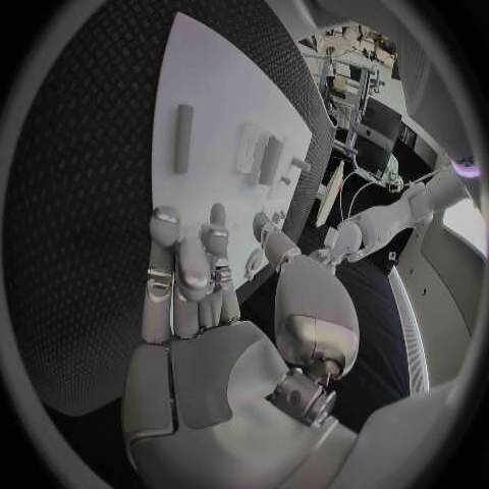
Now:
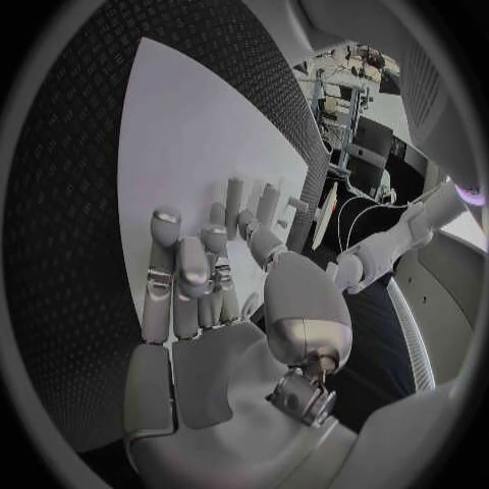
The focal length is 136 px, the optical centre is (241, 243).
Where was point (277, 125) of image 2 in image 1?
[285, 93]
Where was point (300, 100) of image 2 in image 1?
[303, 71]
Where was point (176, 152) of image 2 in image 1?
[204, 100]
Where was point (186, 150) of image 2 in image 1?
[212, 99]
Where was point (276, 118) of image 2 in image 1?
[284, 87]
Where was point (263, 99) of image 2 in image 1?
[272, 69]
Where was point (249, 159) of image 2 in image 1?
[259, 115]
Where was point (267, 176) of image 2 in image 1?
[274, 134]
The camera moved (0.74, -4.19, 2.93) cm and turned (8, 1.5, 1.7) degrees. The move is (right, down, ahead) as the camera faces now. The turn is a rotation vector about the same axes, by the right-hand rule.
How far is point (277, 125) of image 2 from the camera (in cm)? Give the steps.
Same point in image 1: (285, 93)
Lens distortion: too large to triangulate
Depth by eye ≈ 17.0 cm
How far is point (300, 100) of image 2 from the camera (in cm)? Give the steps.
Same point in image 1: (303, 71)
Lens distortion: too large to triangulate
Depth by eye ≈ 18.9 cm
